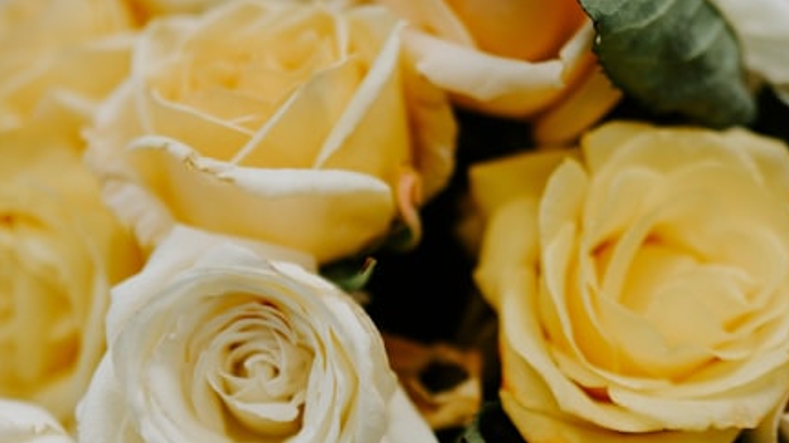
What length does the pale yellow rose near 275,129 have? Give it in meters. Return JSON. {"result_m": 0.066}
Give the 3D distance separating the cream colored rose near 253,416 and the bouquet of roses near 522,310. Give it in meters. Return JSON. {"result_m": 0.052}
